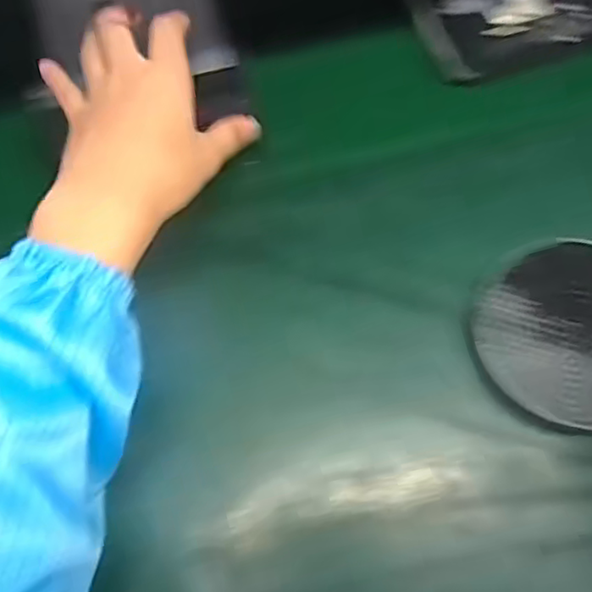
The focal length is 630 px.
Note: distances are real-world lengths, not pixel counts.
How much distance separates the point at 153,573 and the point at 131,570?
1.4 cm

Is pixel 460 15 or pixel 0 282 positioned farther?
pixel 460 15

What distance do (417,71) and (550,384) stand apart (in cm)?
24.6

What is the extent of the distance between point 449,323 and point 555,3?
0.811 ft

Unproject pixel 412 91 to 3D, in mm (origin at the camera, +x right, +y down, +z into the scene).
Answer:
(84, -150, 469)

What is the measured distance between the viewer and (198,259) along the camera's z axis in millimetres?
411

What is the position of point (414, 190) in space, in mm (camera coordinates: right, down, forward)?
(80, -74, 445)

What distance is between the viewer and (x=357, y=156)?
0.453 m

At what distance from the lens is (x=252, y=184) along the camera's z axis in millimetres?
426

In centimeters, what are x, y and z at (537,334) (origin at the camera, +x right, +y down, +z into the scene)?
(14.3, 2.3, 39.3)

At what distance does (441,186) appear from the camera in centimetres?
44.8

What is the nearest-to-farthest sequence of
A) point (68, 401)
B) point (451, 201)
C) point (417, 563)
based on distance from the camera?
point (68, 401) < point (417, 563) < point (451, 201)

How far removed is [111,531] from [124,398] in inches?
4.54

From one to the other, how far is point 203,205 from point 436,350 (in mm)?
180

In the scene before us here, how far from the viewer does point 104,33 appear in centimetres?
36.8

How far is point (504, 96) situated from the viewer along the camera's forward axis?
46.6cm

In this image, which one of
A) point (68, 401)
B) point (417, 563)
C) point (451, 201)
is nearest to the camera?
point (68, 401)

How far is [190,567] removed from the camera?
1.226 ft

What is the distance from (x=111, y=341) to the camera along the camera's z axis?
27.8cm

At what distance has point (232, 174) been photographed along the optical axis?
1.391 feet

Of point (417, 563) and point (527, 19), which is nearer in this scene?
point (417, 563)

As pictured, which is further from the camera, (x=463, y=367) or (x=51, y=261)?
(x=463, y=367)

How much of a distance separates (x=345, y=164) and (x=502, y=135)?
115mm
